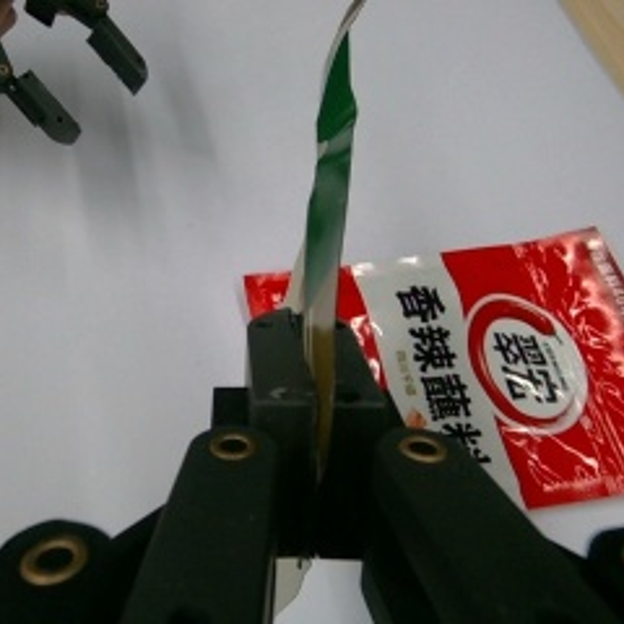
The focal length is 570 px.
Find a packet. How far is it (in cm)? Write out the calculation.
Position in the image: (516, 357)
Edges: (511, 245), (551, 502)
Size in pixels = √((551 − 511)² + (502 − 245)²) = 260 px
True size ≈ 15.6 cm
Distance = focal length × true size / size in pixels = 570 × 15.6 / 260 = 34.2 cm
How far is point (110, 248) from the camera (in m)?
0.371
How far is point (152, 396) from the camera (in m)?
0.327
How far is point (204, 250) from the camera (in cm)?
36.6
